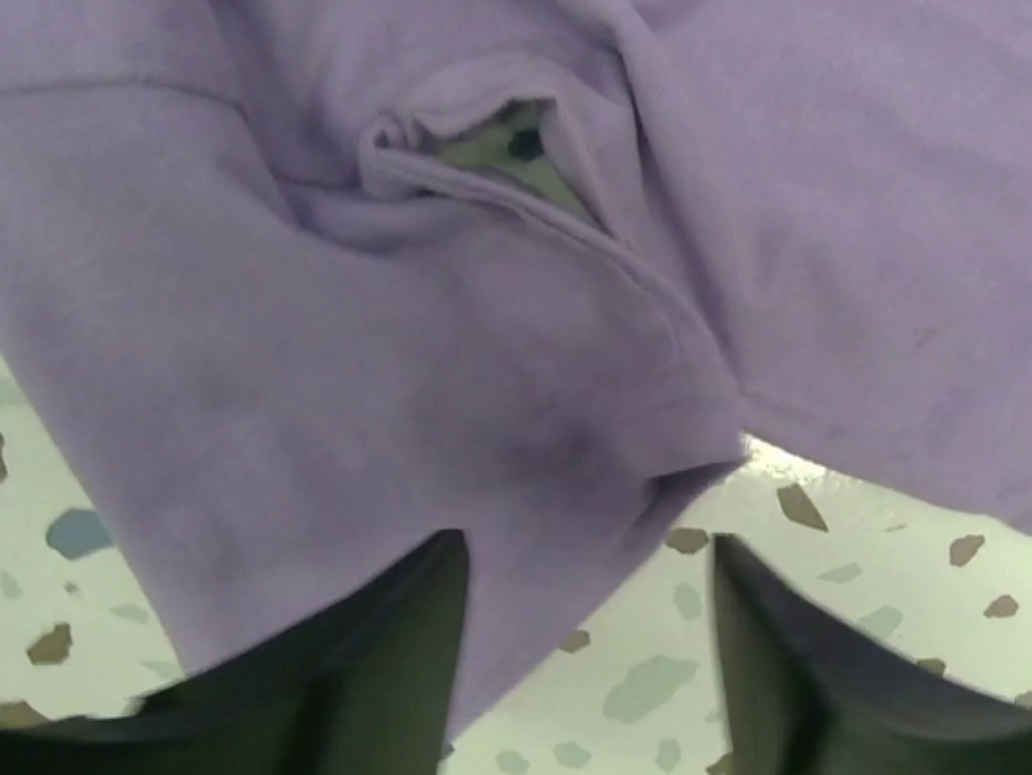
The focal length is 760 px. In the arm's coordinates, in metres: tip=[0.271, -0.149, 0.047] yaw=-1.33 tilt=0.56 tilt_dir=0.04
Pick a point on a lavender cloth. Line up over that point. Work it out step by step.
Lavender cloth: at (913, 200)
Going straight down, the gripper lands at: (574, 478)
Gap right in the picture ≈ 0.080 m
Gap up in the picture ≈ 0.065 m
Picture right, in the arm's axes = (cos(yaw), sin(yaw)) = (cos(-1.33), sin(-1.33)) = (0.238, -0.971)
Picture up, in the arm's axes = (-sin(yaw), cos(yaw)) = (0.971, 0.238)
Move = gap right × picture right + gap up × picture up = 0.080 × (0.238, -0.971) + 0.065 × (0.971, 0.238) = (0.082, -0.062) m
Goal = tip + move = (0.271, -0.149) + (0.082, -0.062) = (0.353, -0.211) m
Length of the move = √(0.082² + (-0.062)²) = 0.103 m
Already lined up (within 0.02 m)? 0.103 ≥ 0.02, so no
